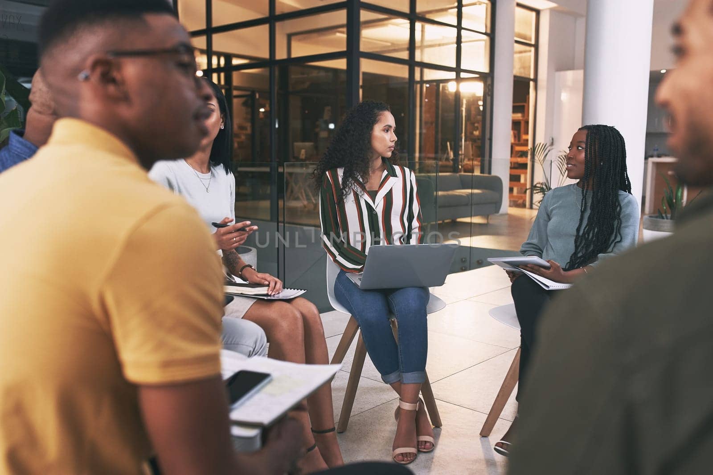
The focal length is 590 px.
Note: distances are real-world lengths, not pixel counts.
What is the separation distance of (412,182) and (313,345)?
1.07 metres

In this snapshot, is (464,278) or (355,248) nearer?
(355,248)

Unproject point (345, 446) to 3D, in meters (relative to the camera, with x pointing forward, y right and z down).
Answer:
(2.35, -0.05, 0.83)

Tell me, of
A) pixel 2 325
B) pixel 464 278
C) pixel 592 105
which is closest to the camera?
pixel 2 325

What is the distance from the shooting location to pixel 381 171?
2918 mm

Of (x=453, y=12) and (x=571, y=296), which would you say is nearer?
(x=571, y=296)

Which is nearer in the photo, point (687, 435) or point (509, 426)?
point (687, 435)

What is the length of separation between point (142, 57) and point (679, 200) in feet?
18.9

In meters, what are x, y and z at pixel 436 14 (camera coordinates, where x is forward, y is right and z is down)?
(9.33, 1.26, -3.52)

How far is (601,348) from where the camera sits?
1.39ft

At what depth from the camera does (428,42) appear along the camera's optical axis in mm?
9211

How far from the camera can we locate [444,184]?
19.1ft

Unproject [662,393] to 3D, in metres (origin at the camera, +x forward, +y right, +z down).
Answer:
(0.40, 0.21, 0.11)

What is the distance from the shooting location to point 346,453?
2291mm

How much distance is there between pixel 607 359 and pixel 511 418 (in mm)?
2356

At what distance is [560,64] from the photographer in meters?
12.2

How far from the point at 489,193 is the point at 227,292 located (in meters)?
4.67

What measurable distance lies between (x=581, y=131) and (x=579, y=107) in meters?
9.74

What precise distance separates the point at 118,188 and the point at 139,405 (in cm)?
27

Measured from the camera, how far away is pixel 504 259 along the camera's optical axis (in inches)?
83.9

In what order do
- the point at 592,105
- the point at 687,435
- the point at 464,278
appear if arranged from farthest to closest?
the point at 464,278 → the point at 592,105 → the point at 687,435

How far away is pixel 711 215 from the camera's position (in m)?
0.44

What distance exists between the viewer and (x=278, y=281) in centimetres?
226
